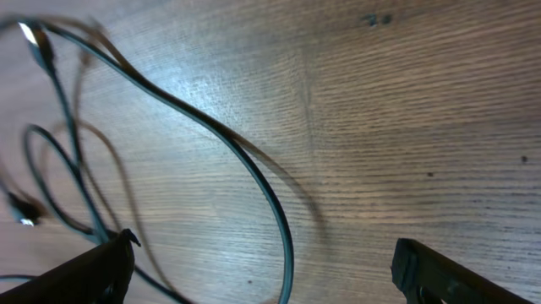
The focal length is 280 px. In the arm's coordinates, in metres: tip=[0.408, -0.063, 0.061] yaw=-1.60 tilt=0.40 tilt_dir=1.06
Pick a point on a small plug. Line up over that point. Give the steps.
Small plug: pixel (25, 211)
Where the gripper would land: (312, 182)
Error right in the picture ≈ -0.312 m
Error up in the picture ≈ -0.080 m
Picture right, in the arm's axes = (cos(yaw), sin(yaw)) = (cos(-1.60), sin(-1.60)) = (-0.029, -1.000)
Picture up, in the arm's axes = (-sin(yaw), cos(yaw)) = (1.000, -0.029)
Move = error right * picture right + error up * picture up = -0.312 * (-0.029, -1.000) + (-0.080) * (1.000, -0.029) = (-0.071, 0.314) m
New position = tip + move = (0.408, -0.063) + (-0.071, 0.314) = (0.337, 0.251) m
Length of the move = sqrt((-0.071)^2 + 0.314^2) = 0.322 m
Lined up to begin with (within 0.02 m)? 0.322 >= 0.02, so no
